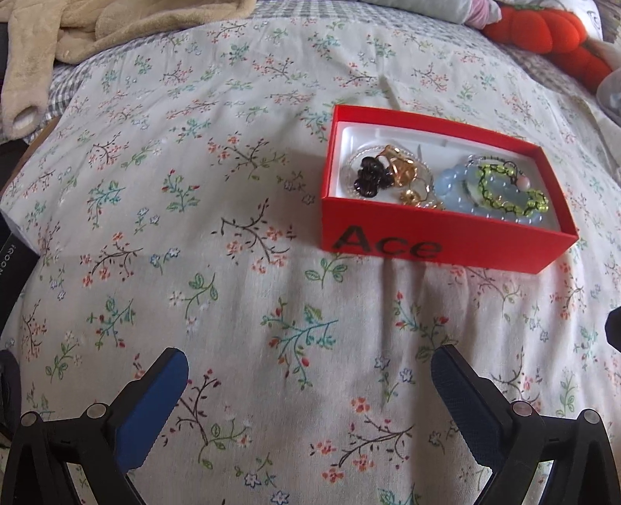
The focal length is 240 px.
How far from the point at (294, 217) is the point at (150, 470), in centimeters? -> Measured point to point, the point at (150, 470) and the point at (294, 217) are 20 cm apart.
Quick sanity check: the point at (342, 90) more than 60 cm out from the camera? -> no
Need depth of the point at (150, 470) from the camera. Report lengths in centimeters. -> Looking through the camera, the point at (150, 470) is about 12 cm away.
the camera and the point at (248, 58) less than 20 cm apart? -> no
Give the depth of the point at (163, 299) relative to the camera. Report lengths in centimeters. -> The range from the camera to the point at (163, 299) is 17 cm.
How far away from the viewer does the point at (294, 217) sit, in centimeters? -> The range from the camera to the point at (294, 217) is 21 cm.
